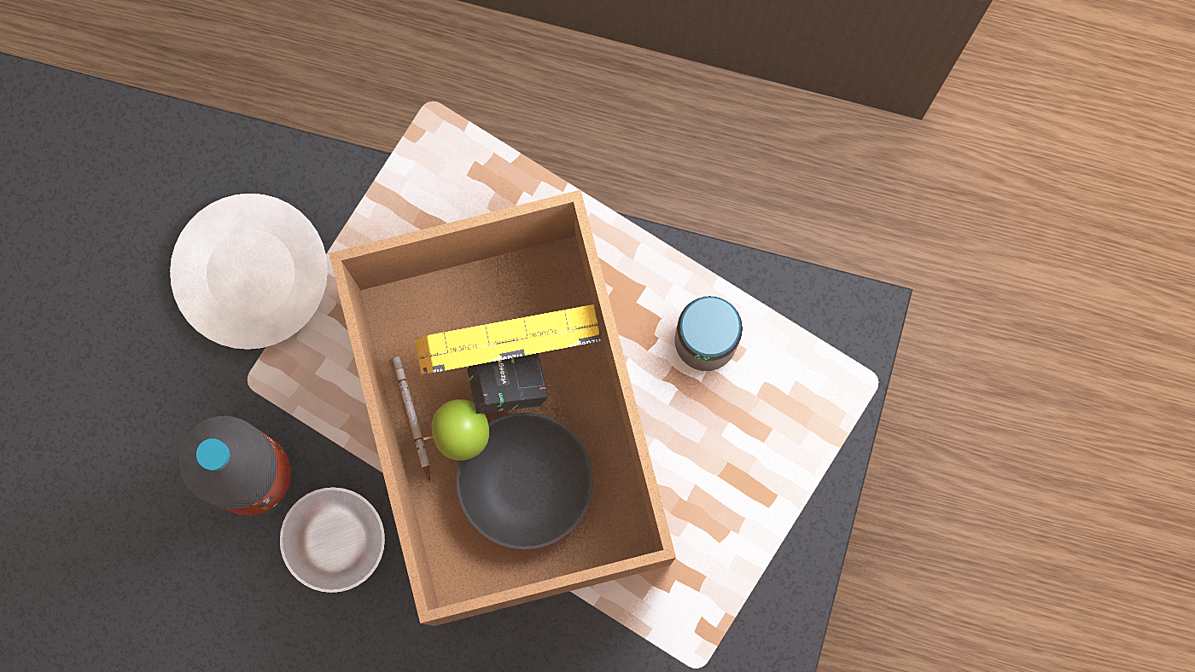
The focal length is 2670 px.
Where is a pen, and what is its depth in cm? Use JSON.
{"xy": [411, 415], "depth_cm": 285.8}
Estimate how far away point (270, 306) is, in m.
2.88
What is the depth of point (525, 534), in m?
2.84
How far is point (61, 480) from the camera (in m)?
2.86
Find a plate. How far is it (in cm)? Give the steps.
Location: (248, 271)
Edges: (193, 327), (304, 216)
Span in pixels = √((304 - 193)² + (327 - 216)²) = 157 px
Physical span ≈ 16.8 cm
Distance from the camera = focal length × physical span / span in pixels = 2670 × 16.8 / 157 = 285.7 cm
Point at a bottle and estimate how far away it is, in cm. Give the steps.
Location: (236, 466)
Edges: (217, 506), (256, 428)
Span in pixels = √((256 - 217)² + (506 - 428)²) = 87 px
Physical span ≈ 8.5 cm
Distance from the camera = focal length × physical span / span in pixels = 2670 × 8.5 / 87 = 260.9 cm
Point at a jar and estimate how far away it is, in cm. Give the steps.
Location: (708, 333)
Edges: (676, 325), (739, 341)
Span in pixels = √((739 - 676)² + (341 - 325)²) = 65 px
Physical span ≈ 6.7 cm
Distance from the camera = focal length × physical span / span in pixels = 2670 × 6.7 / 65 = 275.2 cm
